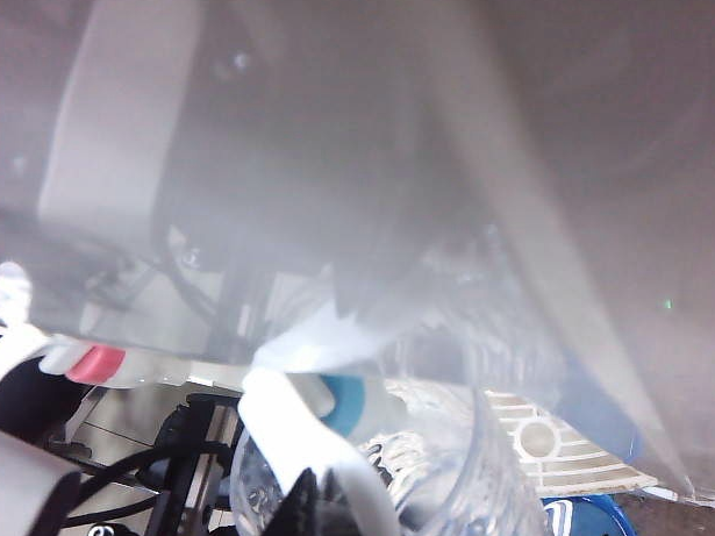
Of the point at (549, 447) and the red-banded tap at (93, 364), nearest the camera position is the red-banded tap at (93, 364).
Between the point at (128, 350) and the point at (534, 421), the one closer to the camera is the point at (128, 350).
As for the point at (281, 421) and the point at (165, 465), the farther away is the point at (165, 465).
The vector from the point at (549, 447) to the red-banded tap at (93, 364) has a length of 21.8 cm.
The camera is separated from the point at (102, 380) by 19.3 cm.
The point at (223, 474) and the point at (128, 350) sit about 5.7 cm from each other.
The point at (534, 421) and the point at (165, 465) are 18.7 cm apart.
